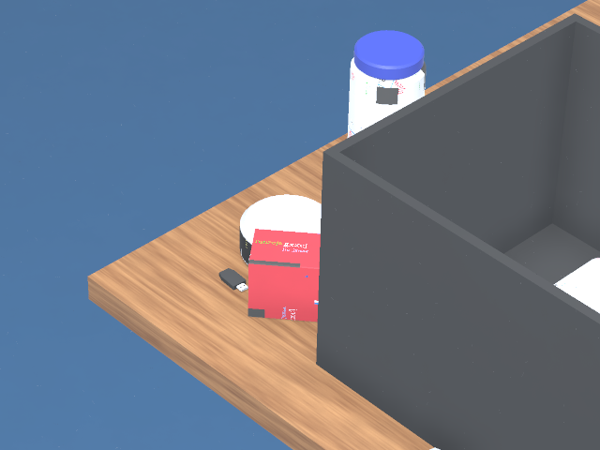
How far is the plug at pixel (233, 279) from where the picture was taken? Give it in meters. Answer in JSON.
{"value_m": 1.87}
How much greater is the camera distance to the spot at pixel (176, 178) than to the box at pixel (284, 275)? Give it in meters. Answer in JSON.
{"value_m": 1.62}
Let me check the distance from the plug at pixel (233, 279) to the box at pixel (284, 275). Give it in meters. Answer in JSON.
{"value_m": 0.08}
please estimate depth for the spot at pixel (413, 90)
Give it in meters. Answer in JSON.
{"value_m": 1.92}
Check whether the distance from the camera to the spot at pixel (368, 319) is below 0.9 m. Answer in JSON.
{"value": false}
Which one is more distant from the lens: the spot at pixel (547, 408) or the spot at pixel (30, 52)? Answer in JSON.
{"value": "spot at pixel (30, 52)"}
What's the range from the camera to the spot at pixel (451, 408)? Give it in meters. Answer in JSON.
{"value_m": 1.67}
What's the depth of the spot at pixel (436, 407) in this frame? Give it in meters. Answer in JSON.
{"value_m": 1.69}
